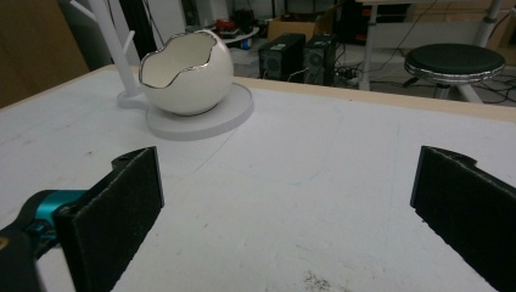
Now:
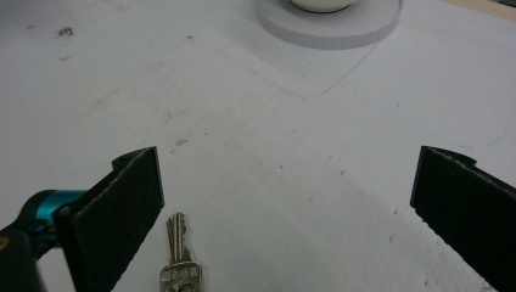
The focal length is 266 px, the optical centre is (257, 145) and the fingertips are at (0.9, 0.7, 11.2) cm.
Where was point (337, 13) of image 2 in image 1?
[207, 113]
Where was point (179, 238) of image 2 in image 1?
out of view
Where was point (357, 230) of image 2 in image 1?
[214, 266]
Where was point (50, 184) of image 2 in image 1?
out of view
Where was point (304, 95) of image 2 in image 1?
[180, 176]
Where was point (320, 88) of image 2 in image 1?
[193, 168]
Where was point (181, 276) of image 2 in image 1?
out of view
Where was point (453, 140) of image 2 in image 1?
[288, 181]
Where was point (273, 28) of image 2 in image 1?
[158, 133]
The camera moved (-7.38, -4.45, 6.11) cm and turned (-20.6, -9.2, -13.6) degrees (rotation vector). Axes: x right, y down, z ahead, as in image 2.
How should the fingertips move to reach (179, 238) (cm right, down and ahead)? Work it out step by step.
In image 1: out of view, so can't triangulate
Depth ~ 16.5 cm
Right of the camera = (x - centre x) * depth / focal length = (179 - 257) * 16.5 / 266 = -4.8 cm
Down from the camera = (y - centre y) * depth / focal length = (238 - 145) * 16.5 / 266 = 5.8 cm
From the fingertips = (right, down, depth) - fingertips = (-4.8, 5.8, 16.5) - (0.9, 0.7, 11.2) = (-5.7, 5.1, 5.3) cm
Between the fingers? no
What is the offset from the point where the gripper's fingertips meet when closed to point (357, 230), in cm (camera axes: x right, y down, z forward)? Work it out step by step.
In image 1: (214, 266)
Lens distortion: small
With the camera's turn undone = (214, 266) rotated by (20.6, 9.2, 13.6) degrees = (245, 155)
Shift in x = 245 - 357 = -112 px
Pixels from centre = 245 - 257 = -12 px
Depth = (focal length * move right - pixels from centre * move ahead) / shift = (266 * (-7.38) - (-12) * 6.11) / (-112) = (-1963.08 - (-73.32)) / (-112) = -1889.76 / (-112) = 16.9 cm
Right of the camera = (x - centre x) * depth / focal length = (357 - 257) * 16.9 / 266 = 6.4 cm
Down from the camera = (y - centre y) * depth / focal length = (230 - 145) * 16.9 / 266 = 5.4 cm
From the fingertips = (right, down, depth) - fingertips = (6.4, 5.4, 16.9) - (0.9, 0.7, 11.2) = (5.5, 4.7, 5.7) cm
Between the fingers? no
